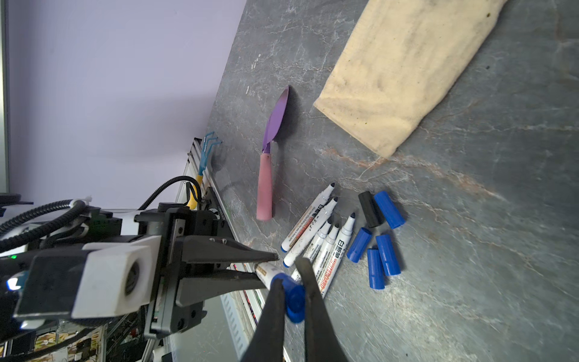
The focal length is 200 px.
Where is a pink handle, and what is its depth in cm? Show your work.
Pixel: (264, 182)
Edge pixels: (264, 220), (265, 153)
Apparent size = sqrt((265 - 264)^2 + (220 - 153)^2) = 67 px
Real size ≈ 10.0 cm
Distance = focal length * real size / apparent size = 200 * 10.0 / 67 = 29.9 cm
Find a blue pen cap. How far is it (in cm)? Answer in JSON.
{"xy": [384, 243], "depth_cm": 19.4}
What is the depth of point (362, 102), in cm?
23.2
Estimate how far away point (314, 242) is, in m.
0.254
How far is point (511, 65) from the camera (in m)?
0.151
